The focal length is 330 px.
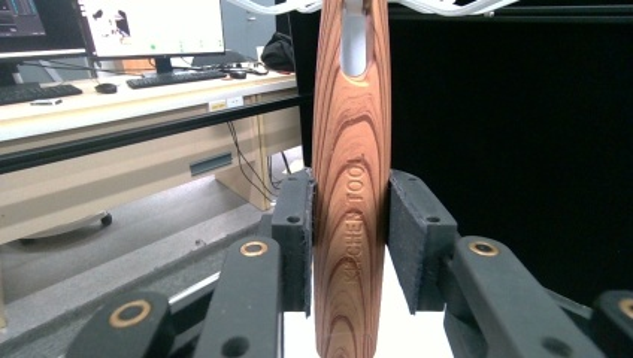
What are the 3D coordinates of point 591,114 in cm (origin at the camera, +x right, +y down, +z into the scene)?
(68.8, -16.3, 80.4)

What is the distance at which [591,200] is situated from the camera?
85.7cm

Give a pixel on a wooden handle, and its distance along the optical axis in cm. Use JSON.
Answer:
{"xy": [351, 185], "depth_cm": 9.5}

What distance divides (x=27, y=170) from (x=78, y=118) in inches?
9.68

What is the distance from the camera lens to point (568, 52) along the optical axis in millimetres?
800

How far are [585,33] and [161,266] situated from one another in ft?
5.459

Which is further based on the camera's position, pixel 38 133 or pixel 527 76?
pixel 38 133

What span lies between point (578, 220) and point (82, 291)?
1.764 m

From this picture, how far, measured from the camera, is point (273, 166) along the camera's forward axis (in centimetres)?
181.4

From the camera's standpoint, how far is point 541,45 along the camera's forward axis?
2.732ft

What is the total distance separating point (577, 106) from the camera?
2.688 ft

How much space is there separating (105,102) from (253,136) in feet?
2.110

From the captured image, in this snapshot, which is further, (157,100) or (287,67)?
(287,67)

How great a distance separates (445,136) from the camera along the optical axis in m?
1.089

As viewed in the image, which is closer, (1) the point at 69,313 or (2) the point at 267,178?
(1) the point at 69,313

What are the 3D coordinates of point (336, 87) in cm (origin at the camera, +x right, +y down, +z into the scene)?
(0.6, -2.7, 9.4)

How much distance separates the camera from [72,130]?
3.552ft

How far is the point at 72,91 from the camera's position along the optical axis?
1246 mm
